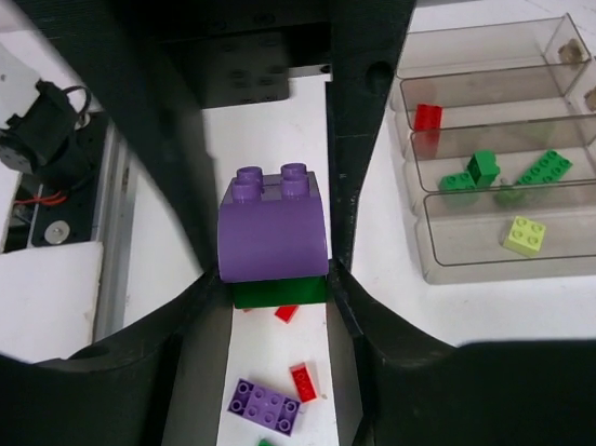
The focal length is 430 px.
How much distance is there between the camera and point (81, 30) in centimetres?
9.6

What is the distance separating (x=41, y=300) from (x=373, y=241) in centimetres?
37.7

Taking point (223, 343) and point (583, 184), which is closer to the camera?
point (223, 343)

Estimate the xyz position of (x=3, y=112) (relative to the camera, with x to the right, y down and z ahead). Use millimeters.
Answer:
(-276, -103, 392)

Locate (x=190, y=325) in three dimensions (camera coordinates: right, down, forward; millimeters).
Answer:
(-22, 21, 90)

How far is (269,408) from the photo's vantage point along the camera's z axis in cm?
39.1

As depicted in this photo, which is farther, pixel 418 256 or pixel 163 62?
pixel 418 256

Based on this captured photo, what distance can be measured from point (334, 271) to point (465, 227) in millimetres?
388

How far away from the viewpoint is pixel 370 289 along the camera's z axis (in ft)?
1.49

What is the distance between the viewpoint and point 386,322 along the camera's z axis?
0.296 ft

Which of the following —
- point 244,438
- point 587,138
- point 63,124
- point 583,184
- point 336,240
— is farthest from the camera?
point 587,138

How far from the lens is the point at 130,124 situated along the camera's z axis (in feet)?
0.38

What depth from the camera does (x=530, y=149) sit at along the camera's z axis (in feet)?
1.67

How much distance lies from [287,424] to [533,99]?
48.9 cm

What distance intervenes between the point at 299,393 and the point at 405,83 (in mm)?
364

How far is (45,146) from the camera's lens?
1.448 ft

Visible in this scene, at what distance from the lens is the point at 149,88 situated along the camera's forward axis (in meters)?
0.11

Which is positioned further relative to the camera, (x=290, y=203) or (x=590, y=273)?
(x=590, y=273)

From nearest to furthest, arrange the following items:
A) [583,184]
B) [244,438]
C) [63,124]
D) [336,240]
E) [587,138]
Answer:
[336,240], [244,438], [583,184], [63,124], [587,138]

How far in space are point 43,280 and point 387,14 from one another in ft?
1.67

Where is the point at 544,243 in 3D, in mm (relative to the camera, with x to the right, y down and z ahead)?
(266, 22, 459)

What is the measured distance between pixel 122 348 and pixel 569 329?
1.519 feet

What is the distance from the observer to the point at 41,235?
509 millimetres
